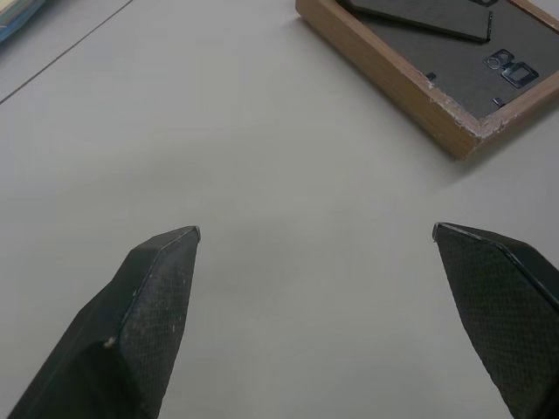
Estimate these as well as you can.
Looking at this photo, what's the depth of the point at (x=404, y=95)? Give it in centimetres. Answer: 20.3
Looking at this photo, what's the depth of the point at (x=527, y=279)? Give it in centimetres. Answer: 6.4
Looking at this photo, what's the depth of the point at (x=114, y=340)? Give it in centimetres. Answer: 5.5
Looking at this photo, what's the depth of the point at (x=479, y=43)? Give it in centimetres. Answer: 23.0
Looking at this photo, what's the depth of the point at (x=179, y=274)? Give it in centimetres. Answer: 8.3
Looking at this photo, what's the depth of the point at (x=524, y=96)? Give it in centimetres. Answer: 20.0
